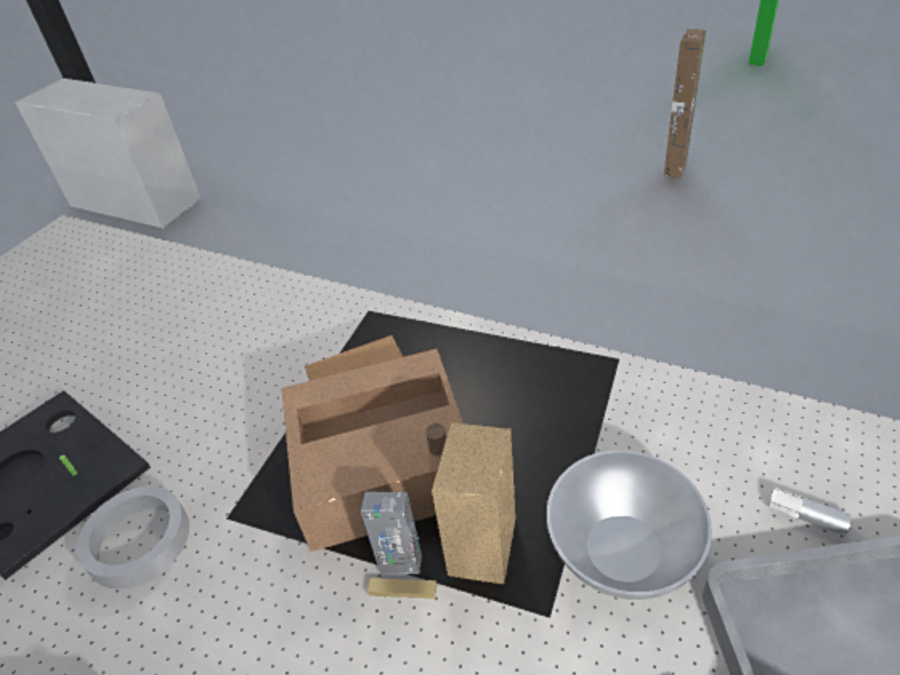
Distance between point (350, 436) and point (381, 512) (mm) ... 123 millimetres
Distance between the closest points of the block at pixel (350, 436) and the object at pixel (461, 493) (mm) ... 5 millimetres
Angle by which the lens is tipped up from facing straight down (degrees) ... 46°
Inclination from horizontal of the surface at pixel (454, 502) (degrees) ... 90°
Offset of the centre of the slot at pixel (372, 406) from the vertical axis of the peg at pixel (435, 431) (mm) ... 90 millimetres
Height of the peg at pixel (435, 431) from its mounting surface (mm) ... 26 millimetres
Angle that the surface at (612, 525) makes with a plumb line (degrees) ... 89°
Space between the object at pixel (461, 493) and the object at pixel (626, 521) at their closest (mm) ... 34 millimetres
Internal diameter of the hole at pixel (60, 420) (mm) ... 33 millimetres
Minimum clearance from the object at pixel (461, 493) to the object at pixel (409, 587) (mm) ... 13 millimetres
